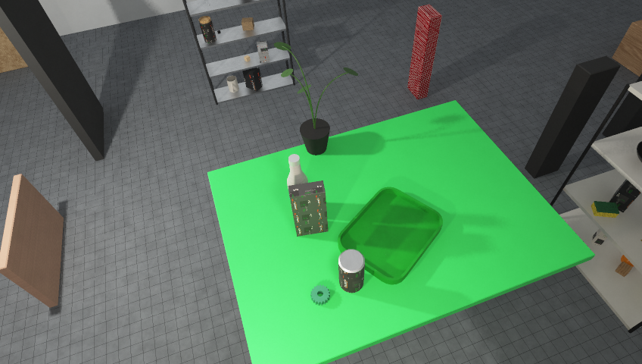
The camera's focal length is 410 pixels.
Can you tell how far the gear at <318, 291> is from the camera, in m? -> 1.07 meters
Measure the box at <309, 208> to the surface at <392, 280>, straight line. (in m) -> 0.29 meters
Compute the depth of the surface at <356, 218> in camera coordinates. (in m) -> 1.20 meters
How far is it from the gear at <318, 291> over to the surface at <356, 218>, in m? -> 0.25 meters
